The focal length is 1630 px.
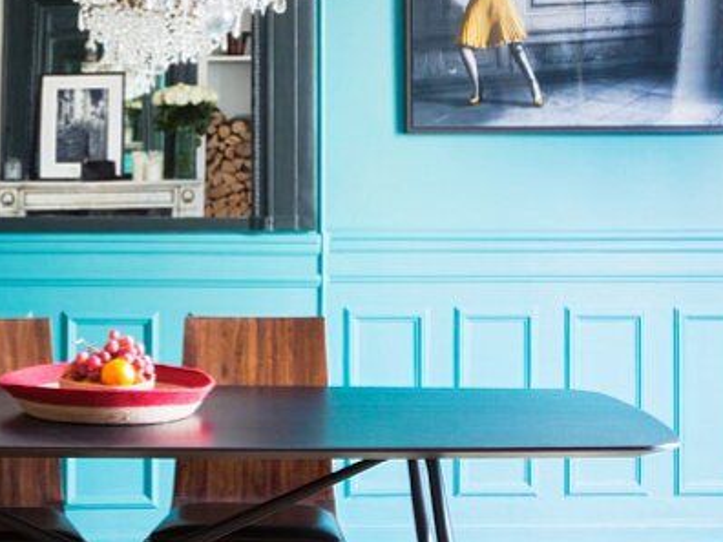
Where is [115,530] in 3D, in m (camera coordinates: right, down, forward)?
(-0.77, 0.81, 5.14)

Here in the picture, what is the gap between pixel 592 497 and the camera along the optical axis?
5.41 meters

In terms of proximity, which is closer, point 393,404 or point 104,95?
point 393,404

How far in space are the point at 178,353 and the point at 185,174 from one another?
0.57 meters

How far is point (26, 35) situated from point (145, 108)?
43 centimetres

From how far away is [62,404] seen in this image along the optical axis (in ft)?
11.3

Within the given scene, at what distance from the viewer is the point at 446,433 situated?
11.2 ft

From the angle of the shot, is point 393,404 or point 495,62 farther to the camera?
point 495,62

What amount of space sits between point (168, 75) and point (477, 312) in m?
1.25

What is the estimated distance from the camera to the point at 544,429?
11.4 feet

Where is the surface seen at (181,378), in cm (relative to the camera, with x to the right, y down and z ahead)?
(-42, 25, 379)

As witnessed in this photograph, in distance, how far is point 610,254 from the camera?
5379 mm

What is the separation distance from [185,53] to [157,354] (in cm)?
95

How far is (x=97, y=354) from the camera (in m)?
3.60

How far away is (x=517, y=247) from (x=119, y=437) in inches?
90.0

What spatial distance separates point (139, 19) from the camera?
490 centimetres

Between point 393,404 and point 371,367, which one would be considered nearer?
point 393,404

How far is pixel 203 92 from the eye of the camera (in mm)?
5026

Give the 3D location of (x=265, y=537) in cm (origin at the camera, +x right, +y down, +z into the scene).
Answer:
(-22, 61, 383)

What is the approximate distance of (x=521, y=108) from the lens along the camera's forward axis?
527cm

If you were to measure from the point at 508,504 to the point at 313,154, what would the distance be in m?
1.28
